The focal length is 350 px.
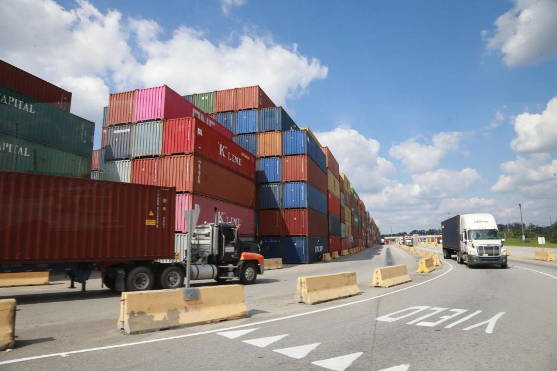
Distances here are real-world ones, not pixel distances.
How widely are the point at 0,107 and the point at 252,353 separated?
61.1 ft

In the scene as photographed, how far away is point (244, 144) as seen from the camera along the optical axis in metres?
33.5

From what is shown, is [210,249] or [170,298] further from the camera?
[210,249]

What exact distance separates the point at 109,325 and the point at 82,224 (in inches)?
191

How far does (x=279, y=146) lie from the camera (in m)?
32.6

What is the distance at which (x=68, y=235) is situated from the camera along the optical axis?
1102 cm

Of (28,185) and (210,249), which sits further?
(210,249)

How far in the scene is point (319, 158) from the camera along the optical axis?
1532 inches

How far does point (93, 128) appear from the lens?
22061 mm

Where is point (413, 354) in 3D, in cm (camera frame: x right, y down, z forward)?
(207, 260, 532)

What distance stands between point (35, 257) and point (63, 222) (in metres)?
1.23

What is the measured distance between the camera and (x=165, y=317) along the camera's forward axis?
7.19 meters

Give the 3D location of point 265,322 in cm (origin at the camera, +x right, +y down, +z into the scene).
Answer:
(-30, 309, 780)

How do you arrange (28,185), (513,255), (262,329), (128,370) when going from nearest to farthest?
1. (128,370)
2. (262,329)
3. (28,185)
4. (513,255)

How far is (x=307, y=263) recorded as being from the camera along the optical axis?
31.3 metres

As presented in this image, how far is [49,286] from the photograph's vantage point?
15.8 metres

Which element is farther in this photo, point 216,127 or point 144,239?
point 216,127

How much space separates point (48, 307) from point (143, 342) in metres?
5.96

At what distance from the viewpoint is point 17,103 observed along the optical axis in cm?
1786

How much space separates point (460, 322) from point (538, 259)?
31.3 meters

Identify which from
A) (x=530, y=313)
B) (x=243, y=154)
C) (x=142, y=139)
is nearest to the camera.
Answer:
(x=530, y=313)

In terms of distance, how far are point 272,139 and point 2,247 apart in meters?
24.8

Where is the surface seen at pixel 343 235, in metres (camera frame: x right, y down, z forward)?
(10.48, 8.05, 55.47)
